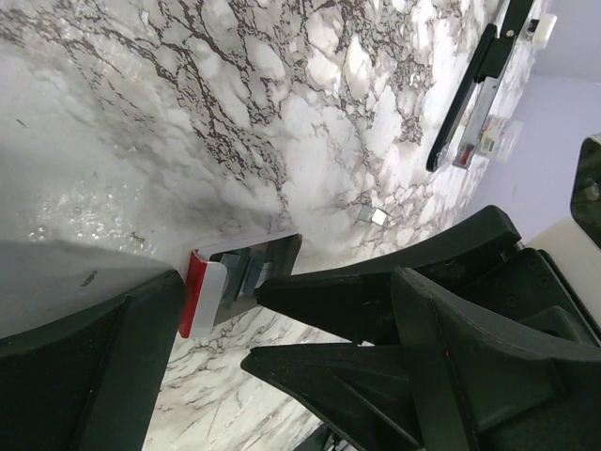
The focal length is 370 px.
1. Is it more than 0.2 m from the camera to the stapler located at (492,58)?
Yes.
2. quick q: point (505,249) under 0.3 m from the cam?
Yes.
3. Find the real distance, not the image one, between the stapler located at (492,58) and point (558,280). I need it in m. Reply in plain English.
The vector from the stapler located at (492,58) to point (558,280) has a length of 0.308 m.
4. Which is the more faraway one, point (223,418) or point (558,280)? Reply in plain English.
Of point (223,418) and point (558,280), the one with the larger depth is point (223,418).
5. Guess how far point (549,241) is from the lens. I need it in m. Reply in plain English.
In this image, the depth of point (549,241) is roughly 0.165 m.
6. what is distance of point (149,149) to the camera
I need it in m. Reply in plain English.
The scene depth at point (149,149) is 0.116 m.
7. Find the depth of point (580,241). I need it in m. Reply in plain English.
Point (580,241) lies at roughly 0.155 m from the camera.
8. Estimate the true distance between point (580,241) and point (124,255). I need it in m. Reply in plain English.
Measured in 3D, the distance from point (580,241) to point (124,255) is 0.181 m.
